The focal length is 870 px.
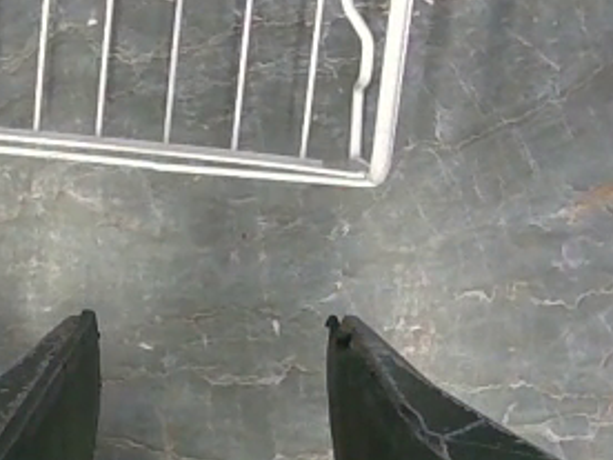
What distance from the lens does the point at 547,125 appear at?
37.1cm

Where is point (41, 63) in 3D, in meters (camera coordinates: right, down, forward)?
(-0.117, -0.073, 0.374)

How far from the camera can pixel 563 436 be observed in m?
0.382

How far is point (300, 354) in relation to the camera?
0.383 m

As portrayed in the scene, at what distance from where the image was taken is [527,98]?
1.216ft

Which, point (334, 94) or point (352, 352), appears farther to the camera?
point (334, 94)

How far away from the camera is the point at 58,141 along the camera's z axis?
37.4cm

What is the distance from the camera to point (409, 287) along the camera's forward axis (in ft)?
1.243

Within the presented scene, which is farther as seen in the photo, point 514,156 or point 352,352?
point 514,156

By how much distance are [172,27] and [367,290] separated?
141 millimetres

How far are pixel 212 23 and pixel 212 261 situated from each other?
10.3 centimetres

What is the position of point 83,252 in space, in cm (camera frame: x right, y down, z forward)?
(-10.0, 1.0, 38.2)

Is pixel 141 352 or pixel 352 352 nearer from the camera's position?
pixel 352 352

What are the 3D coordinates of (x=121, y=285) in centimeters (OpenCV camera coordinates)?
(-8.3, 2.5, 38.3)

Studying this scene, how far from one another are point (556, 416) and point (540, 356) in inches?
1.07

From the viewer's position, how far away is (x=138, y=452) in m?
0.389

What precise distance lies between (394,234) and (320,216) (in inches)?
1.27

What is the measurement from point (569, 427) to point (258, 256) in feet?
0.499

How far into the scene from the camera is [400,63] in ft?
1.010

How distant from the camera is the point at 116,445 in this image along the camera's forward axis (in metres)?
0.390

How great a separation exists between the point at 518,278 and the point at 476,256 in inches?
0.79
